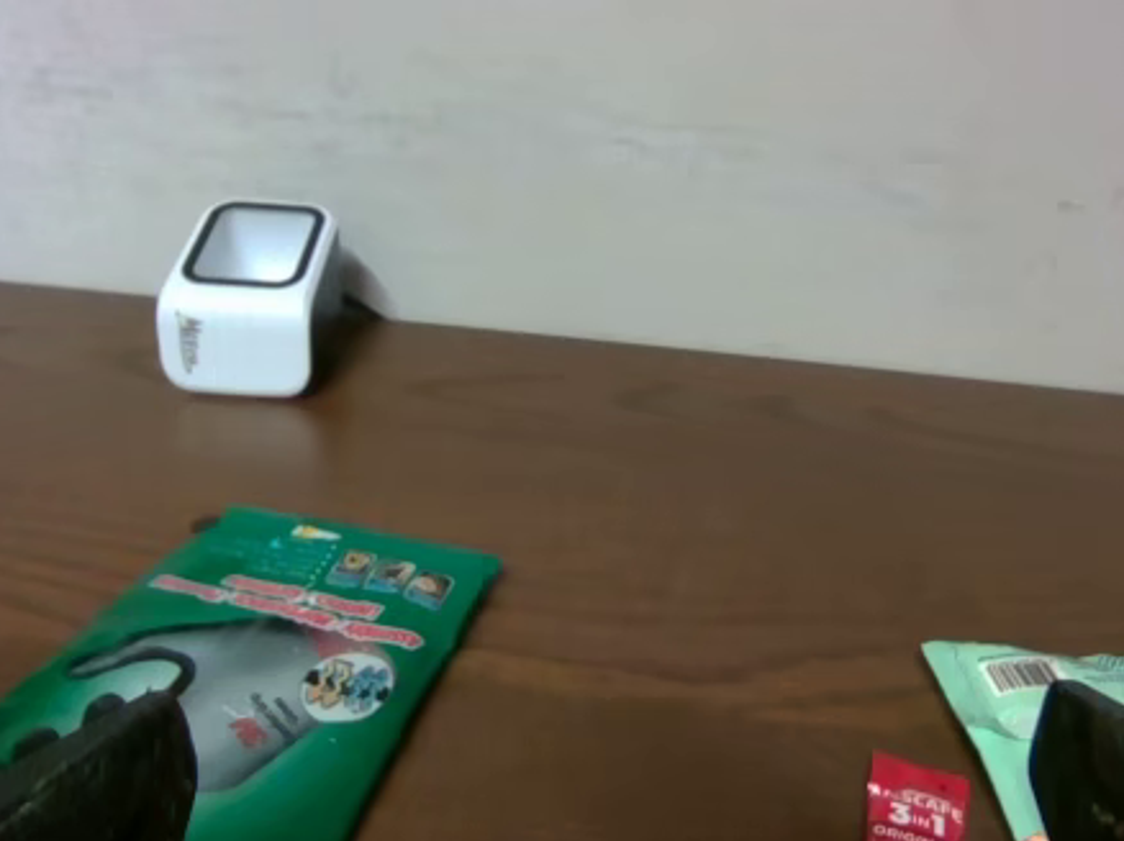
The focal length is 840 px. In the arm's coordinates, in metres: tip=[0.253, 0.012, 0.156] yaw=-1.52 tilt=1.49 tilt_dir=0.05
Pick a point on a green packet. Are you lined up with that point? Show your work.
Green packet: at (293, 619)
Spot straight below the gripper: below the image
Error right in the image: about -0.112 m
Error up in the image: about 0.184 m
Image right, in the arm's axes = (cos(yaw), sin(yaw)) = (cos(-1.52), sin(-1.52)) = (0.051, -0.999)
Image up, in the arm's axes = (-sin(yaw), cos(yaw)) = (0.999, 0.051)
Move = error right * image right + error up * image up = -0.112 * (0.051, -0.999) + 0.184 * (0.999, 0.051) = (0.178, 0.121) m
Target = tip + move = (0.253, 0.012) + (0.178, 0.121) = (0.431, 0.133) m
Distance to move = sqrt(0.178^2 + 0.121^2) = 0.215 m
Lined up (within 0.02 m)? 0.215 >= 0.02, so no
